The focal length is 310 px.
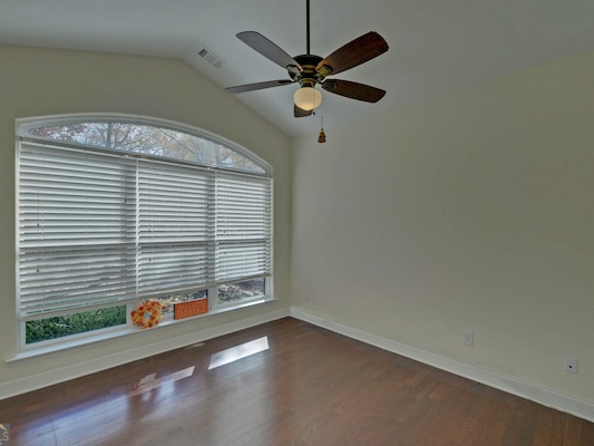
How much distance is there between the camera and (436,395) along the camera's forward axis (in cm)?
253

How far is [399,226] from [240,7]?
250cm

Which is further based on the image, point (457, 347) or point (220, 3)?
point (457, 347)

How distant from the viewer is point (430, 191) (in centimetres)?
307

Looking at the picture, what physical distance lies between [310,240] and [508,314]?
242cm

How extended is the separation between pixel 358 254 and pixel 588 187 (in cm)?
214

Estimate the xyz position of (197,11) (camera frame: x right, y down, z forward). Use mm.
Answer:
(-796, -1697, 2486)

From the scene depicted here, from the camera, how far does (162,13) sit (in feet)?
8.10

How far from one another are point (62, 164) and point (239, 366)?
2.47 meters

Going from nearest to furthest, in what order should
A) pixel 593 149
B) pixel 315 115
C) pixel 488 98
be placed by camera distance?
pixel 593 149 → pixel 488 98 → pixel 315 115

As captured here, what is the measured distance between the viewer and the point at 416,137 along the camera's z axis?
3.16 meters

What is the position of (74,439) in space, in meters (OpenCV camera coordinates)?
(-1.45, 1.41, 2.03)

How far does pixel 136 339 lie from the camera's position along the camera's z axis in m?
3.17

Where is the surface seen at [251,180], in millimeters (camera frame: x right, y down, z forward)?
(-618, -582, 4186)

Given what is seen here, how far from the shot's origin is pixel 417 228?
3.17 metres

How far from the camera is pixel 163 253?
3.40 m

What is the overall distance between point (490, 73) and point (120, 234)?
371 cm

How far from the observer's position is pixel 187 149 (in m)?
3.57

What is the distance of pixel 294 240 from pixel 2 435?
3348mm

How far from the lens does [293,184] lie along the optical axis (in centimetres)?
455

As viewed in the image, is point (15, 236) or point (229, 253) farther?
point (229, 253)

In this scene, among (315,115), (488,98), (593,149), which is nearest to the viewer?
(593,149)

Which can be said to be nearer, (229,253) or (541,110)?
(541,110)
